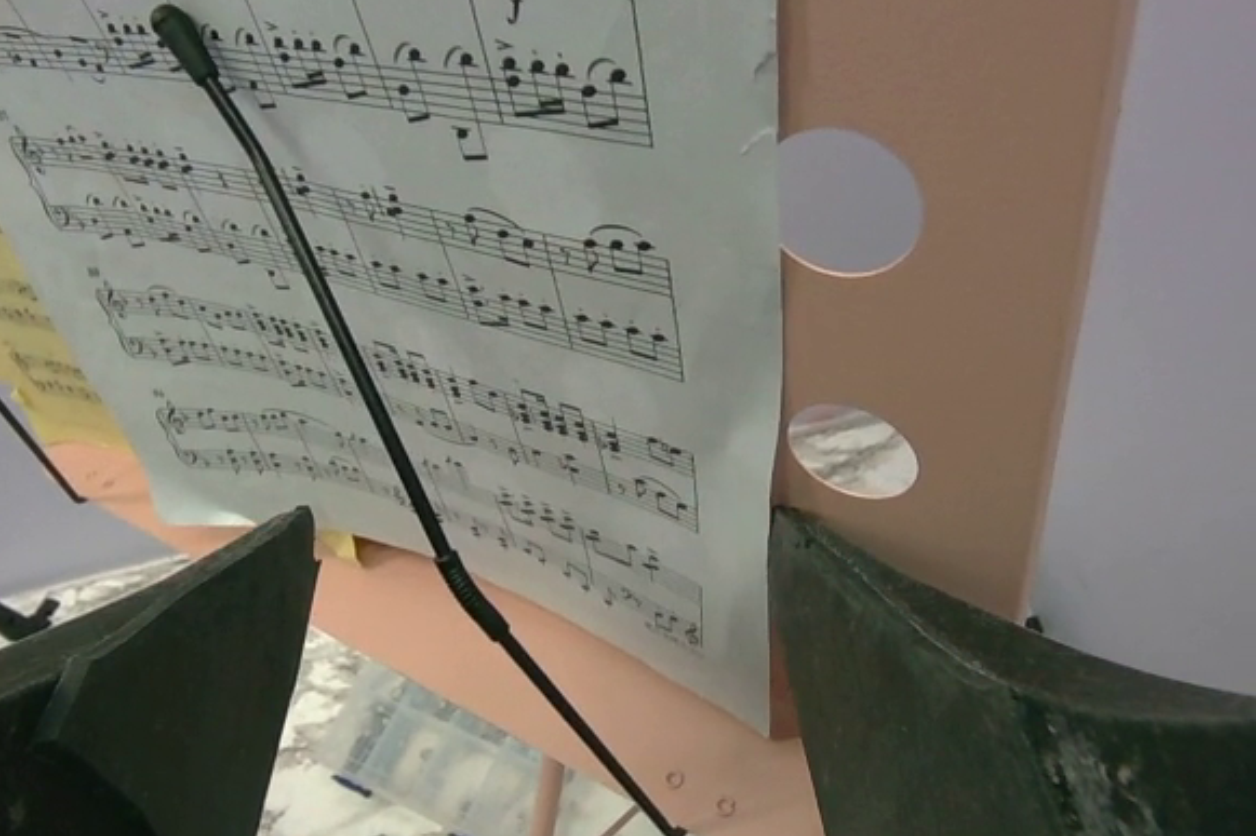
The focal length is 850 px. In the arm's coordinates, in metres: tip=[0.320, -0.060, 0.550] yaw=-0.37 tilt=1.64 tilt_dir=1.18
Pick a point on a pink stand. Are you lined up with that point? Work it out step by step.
Pink stand: at (954, 217)
Where the gripper would land, going straight down: (638, 727)
Gap right in the image ≈ 0.067 m
Gap up in the image ≈ -0.006 m (measured parallel to the ground, though from here the point appears above the landing spot)
Image right, in the arm's axes = (cos(yaw), sin(yaw)) = (cos(-0.37), sin(-0.37)) = (0.932, -0.362)
Image up, in the arm's axes = (-sin(yaw), cos(yaw)) = (0.362, 0.932)
Move = gap right × image right + gap up × image up = 0.067 × (0.932, -0.362) + (-0.006) × (0.362, 0.932) = (0.060, -0.030) m
Goal = tip + move = (0.320, -0.060) + (0.060, -0.030) = (0.380, -0.090) m
Distance to move = √(0.060² + (-0.030)²) = 0.067 m
Lined up (within 0.02 m)? 0.067 ≥ 0.02, so no
